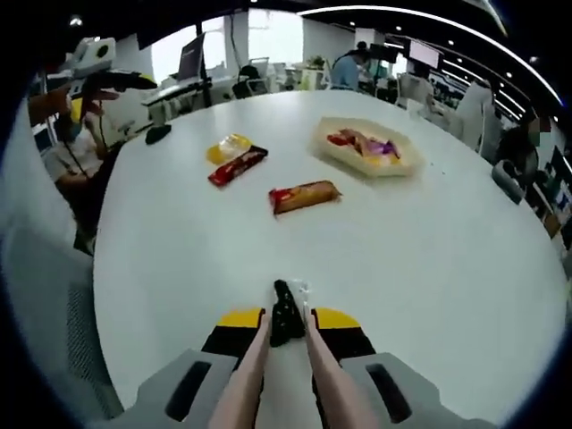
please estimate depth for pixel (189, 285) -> Its depth is about 6.4 inches.
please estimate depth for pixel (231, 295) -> Its depth is about 6.2 inches.
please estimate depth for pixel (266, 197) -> Its depth is about 9.5 inches.
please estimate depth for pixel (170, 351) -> Its depth is about 4.5 inches.
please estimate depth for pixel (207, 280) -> Its depth is about 6.6 inches.
